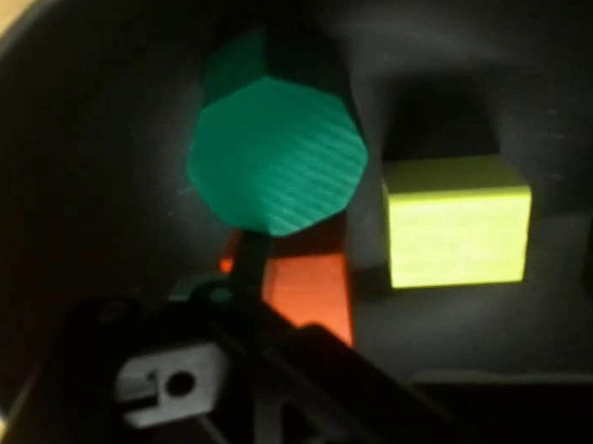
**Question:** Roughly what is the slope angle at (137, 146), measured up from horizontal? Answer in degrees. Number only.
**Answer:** 44

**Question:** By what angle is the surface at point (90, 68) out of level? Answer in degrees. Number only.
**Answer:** 63

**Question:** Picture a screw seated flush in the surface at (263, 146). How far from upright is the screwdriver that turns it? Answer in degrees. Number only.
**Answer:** 2

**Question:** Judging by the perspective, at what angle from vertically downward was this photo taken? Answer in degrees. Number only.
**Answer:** 36

